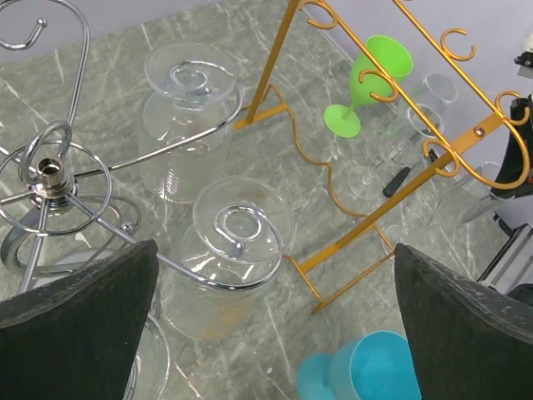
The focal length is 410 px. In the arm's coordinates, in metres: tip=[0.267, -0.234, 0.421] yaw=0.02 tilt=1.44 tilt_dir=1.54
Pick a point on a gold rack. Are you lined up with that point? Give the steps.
Gold rack: pixel (455, 147)
Spot straight below the gripper: (170, 385)
Gap right in the image: about 0.169 m
Gap up in the image: about 0.145 m
Image right, in the arm's axes = (cos(yaw), sin(yaw)) = (cos(0.02), sin(0.02)) = (1.000, 0.020)
Image up, in the arm's axes = (-sin(yaw), cos(yaw)) = (-0.020, 1.000)
Move = gap right * image right + gap up * image up = 0.169 * (1.000, 0.020) + 0.145 * (-0.020, 1.000) = (0.166, 0.148) m
New position = tip + move = (0.267, -0.234) + (0.166, 0.148) = (0.433, -0.086) m
Distance to move = sqrt(0.166^2 + 0.148^2) = 0.222 m
Lined up (within 0.02 m)? 0.222 >= 0.02, so no
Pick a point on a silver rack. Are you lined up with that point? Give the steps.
Silver rack: pixel (47, 179)
Spot straight below the gripper: (170, 385)
Gap right in the image: about -0.098 m
Gap up in the image: about 0.051 m
Image right, in the arm's axes = (cos(yaw), sin(yaw)) = (cos(0.02), sin(0.02)) = (1.000, 0.020)
Image up, in the arm's axes = (-sin(yaw), cos(yaw)) = (-0.020, 1.000)
Move = gap right * image right + gap up * image up = -0.098 * (1.000, 0.020) + 0.051 * (-0.020, 1.000) = (-0.099, 0.049) m
New position = tip + move = (0.267, -0.234) + (-0.099, 0.049) = (0.168, -0.185) m
Distance to move = sqrt((-0.099)^2 + 0.049^2) = 0.110 m
Lined up (within 0.02 m)? 0.110 >= 0.02, so no
